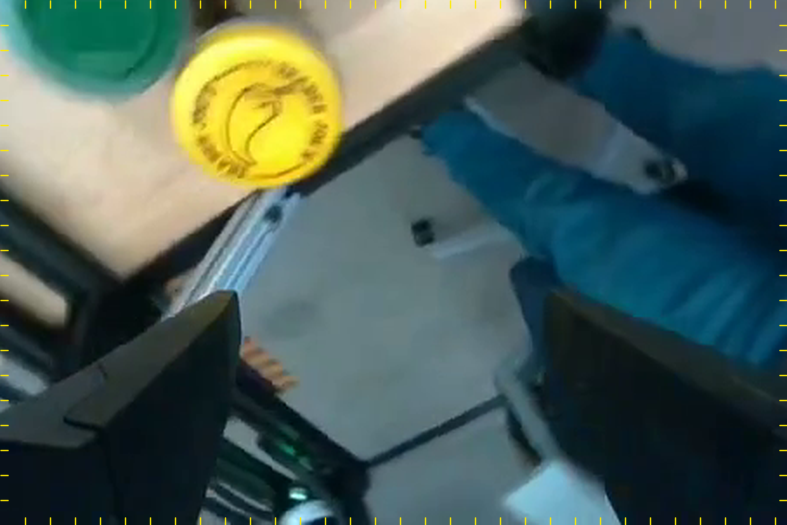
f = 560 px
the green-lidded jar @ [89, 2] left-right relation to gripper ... left
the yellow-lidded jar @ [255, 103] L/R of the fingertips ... left
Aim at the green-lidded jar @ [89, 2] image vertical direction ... up
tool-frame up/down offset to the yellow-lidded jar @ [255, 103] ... 0.033 metres up
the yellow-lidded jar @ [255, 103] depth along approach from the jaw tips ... 0.059 metres
